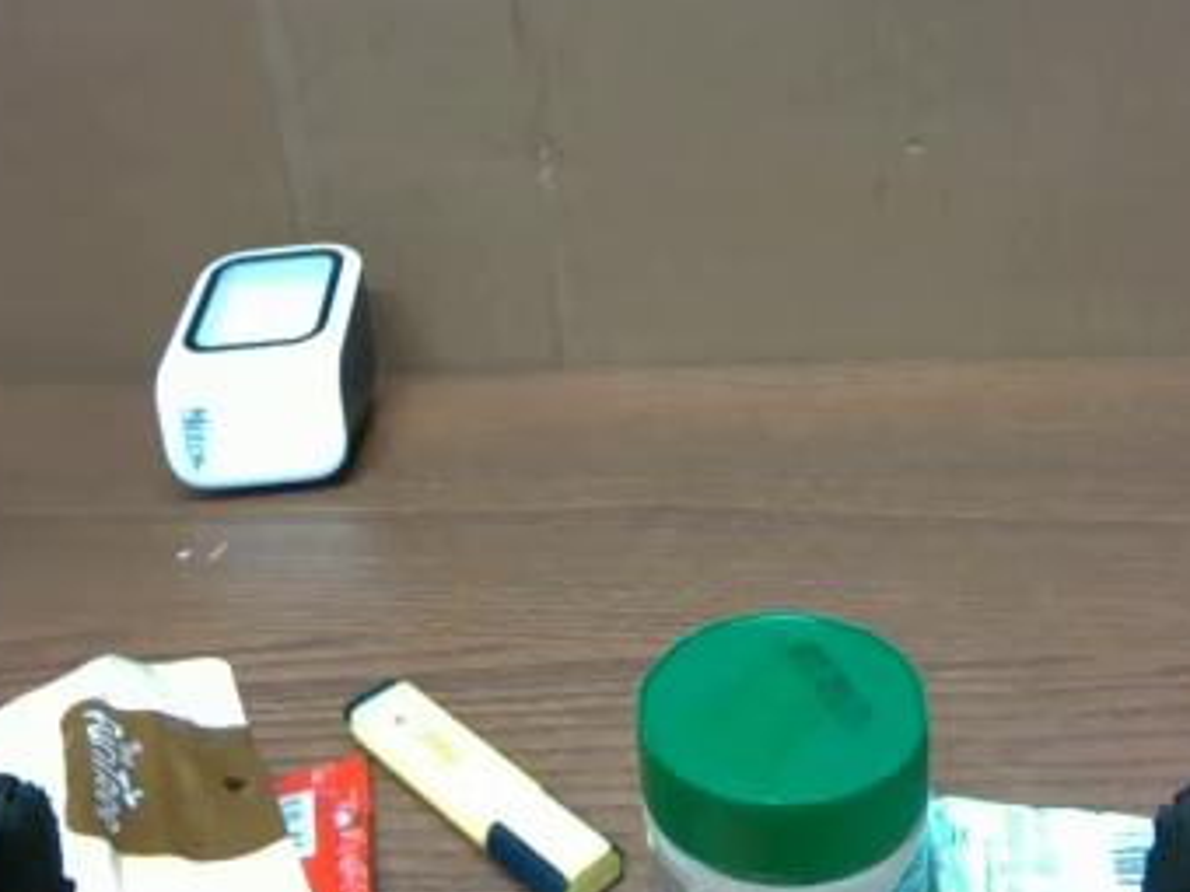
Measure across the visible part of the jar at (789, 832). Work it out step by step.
True size ≈ 5.8 cm
Edge pixels: (649, 832), (922, 832)
Size in pixels = 922 − 649 = 273 px
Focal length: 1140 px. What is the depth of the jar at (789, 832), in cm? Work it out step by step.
Depth = focal length × true size / size in pixels = 1140 × 5.8 / 273 = 24.2 cm
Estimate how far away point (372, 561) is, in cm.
48.6
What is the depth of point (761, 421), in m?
0.569
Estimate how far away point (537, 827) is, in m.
0.318
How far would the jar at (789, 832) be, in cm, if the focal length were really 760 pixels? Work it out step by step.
Depth = focal length × true size / size in pixels = 760 × 5.8 / 273 = 16.1 cm
